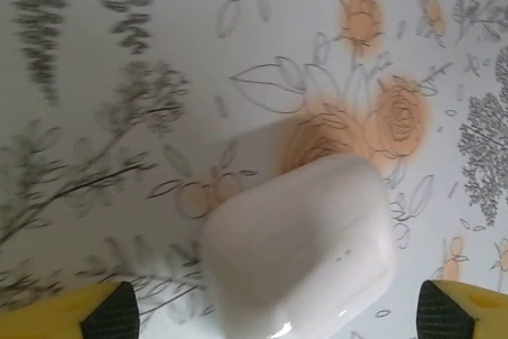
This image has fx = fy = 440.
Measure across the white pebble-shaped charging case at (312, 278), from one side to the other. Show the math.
Real span ≈ 4.3 cm
Edges: (271, 180), (335, 332)
Span in pixels = sqrt((335 - 271)^2 + (332 - 180)^2) = 165 px
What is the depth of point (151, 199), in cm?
10.4
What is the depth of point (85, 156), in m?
0.095
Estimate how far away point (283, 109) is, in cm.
12.9
